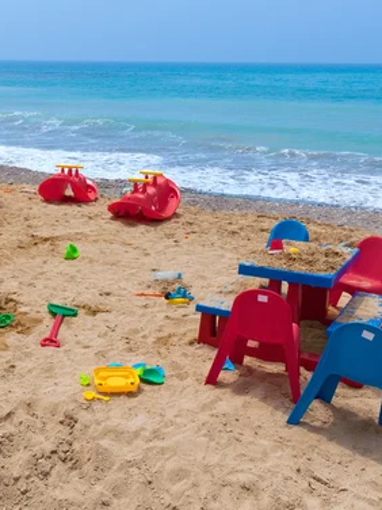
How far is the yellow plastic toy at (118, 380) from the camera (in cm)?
457.8
